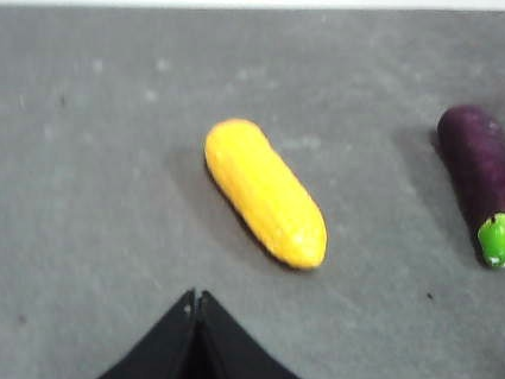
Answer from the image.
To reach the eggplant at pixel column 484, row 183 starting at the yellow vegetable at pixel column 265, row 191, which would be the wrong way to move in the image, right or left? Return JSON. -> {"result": "left"}
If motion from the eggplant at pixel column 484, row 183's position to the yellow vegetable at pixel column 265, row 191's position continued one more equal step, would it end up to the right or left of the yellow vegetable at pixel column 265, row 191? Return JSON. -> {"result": "left"}
